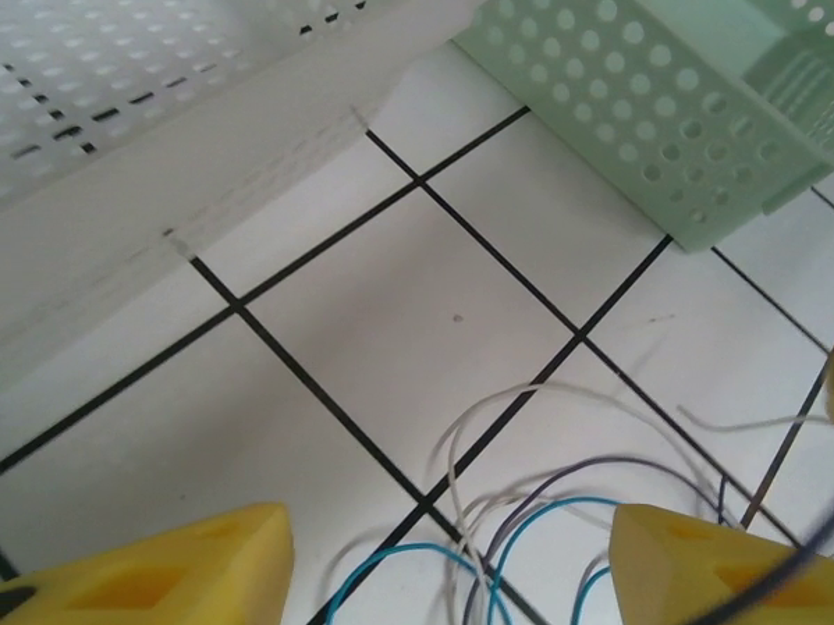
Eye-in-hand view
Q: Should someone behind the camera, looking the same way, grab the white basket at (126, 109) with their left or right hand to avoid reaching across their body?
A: Left.
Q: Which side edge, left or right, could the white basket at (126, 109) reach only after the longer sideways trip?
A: Right.
